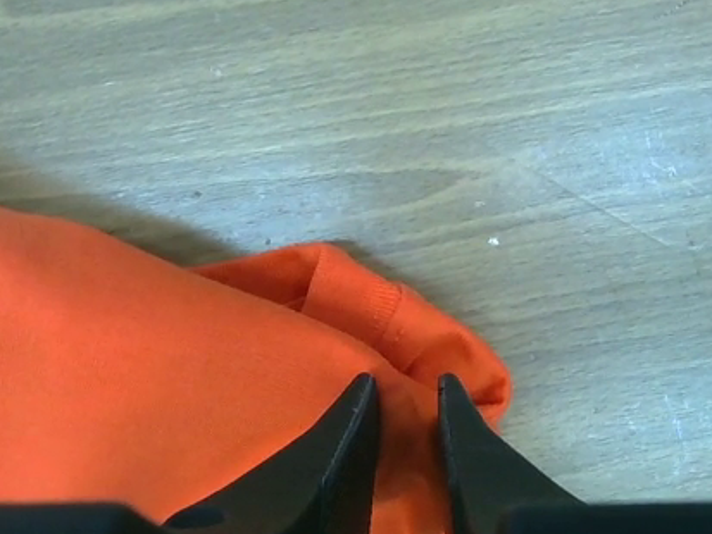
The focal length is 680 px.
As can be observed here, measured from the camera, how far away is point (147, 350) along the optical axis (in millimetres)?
170

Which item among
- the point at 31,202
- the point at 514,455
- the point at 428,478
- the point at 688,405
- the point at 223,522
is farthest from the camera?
the point at 31,202

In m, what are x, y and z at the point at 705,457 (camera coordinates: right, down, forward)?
(0.100, 0.054, 0.181)

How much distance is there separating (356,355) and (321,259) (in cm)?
2.9

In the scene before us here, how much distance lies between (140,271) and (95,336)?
0.019 meters

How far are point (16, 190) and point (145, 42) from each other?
5.6 centimetres

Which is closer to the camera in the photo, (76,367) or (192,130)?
(76,367)

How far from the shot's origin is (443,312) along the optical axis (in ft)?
0.617

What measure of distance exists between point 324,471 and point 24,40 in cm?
16.5

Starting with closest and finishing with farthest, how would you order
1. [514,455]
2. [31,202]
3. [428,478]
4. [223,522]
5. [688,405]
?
[223,522] < [514,455] < [428,478] < [688,405] < [31,202]

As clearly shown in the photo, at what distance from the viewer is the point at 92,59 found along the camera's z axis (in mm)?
197

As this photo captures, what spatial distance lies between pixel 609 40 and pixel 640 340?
82 mm

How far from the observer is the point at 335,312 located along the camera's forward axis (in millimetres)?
179

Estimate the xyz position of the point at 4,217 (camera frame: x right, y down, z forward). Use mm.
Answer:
(-90, -12, 185)

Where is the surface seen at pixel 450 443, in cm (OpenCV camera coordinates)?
(1.5, 2.7, 10.2)

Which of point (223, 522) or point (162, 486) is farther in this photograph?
point (162, 486)

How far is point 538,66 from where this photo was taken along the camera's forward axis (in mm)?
180

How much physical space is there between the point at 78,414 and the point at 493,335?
110 millimetres

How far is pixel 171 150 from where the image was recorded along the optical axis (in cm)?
19.6

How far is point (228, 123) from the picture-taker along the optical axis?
0.193 m

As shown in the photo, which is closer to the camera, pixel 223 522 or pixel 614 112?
pixel 223 522

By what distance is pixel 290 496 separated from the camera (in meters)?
0.083

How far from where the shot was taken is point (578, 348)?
0.184 m
